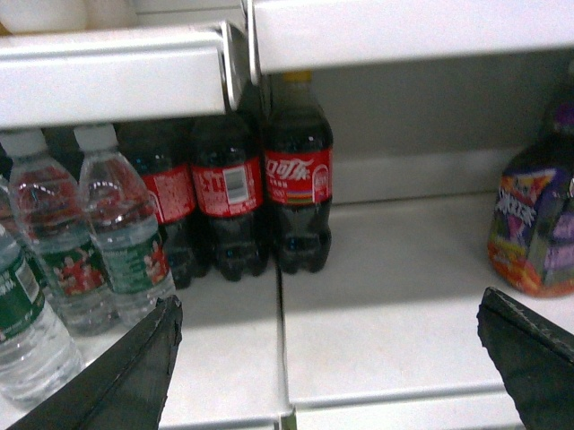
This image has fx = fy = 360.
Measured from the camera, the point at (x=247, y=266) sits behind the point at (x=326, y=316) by 6.5cm.
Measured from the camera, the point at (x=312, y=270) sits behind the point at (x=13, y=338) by 17.2cm.
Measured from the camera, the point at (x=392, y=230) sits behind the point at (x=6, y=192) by 19.4cm.
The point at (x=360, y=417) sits 30.1cm from the camera.
